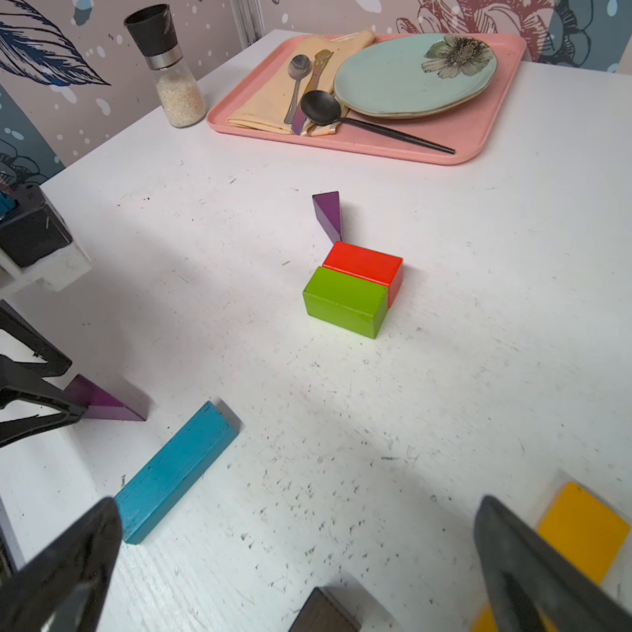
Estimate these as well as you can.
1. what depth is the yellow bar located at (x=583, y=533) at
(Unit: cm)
17.9 cm
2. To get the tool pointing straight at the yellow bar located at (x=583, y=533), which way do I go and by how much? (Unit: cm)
Right 14.3 cm, then down 8.5 cm
